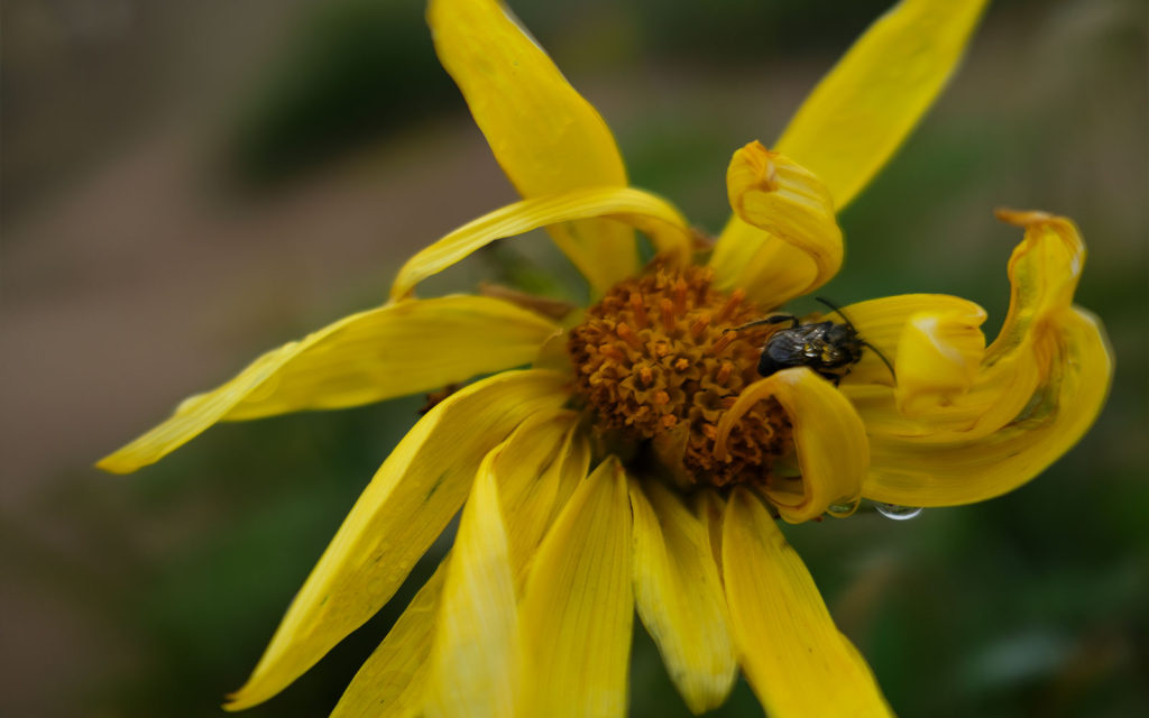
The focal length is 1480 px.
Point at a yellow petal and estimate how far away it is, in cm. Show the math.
Position in the image: (355, 366)
Edge pixels: (100, 462), (541, 318)
Apparent span = √((541 - 100)² + (462 - 318)²) = 464 px
Actual span ≈ 2.6 cm
Depth = focal length × actual span / apparent span = 1480 × 2.6 / 464 = 8.3 cm
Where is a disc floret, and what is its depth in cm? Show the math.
Position in the image: (678, 371)
Edge pixels: (607, 293), (768, 477)
Apparent span = √((768 - 607)² + (477 - 293)²) = 244 px
Actual span ≈ 1.4 cm
Depth = focal length × actual span / apparent span = 1480 × 1.4 / 244 = 8.5 cm
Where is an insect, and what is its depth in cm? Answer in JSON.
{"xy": [812, 344], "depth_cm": 8.0}
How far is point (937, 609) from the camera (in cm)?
10.6
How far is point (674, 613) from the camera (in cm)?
7.5
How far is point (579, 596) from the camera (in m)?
0.076
